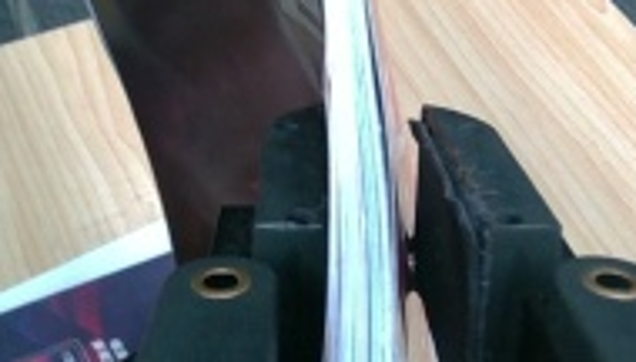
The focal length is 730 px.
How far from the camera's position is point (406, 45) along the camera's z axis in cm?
47.5

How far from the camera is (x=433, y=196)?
0.297 ft

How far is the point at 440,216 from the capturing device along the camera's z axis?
88 mm

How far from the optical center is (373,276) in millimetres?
73

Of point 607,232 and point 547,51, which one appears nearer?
point 607,232

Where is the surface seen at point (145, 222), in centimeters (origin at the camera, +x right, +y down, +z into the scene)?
(-9.4, 2.2, 39.8)

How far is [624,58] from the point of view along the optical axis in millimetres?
482

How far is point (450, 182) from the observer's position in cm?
8.7

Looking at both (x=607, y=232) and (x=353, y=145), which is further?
(x=607, y=232)

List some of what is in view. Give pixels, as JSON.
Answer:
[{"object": "magazine", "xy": [239, 5]}]

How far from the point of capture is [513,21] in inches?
19.37

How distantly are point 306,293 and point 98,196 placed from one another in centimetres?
34.9

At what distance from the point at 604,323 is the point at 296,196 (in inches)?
1.35

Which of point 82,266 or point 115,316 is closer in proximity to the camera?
point 115,316

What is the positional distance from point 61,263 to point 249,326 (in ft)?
1.13

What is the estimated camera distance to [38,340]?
1.084ft

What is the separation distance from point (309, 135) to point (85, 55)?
1.280 ft

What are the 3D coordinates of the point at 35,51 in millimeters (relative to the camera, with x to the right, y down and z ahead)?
(-179, -82, 451)
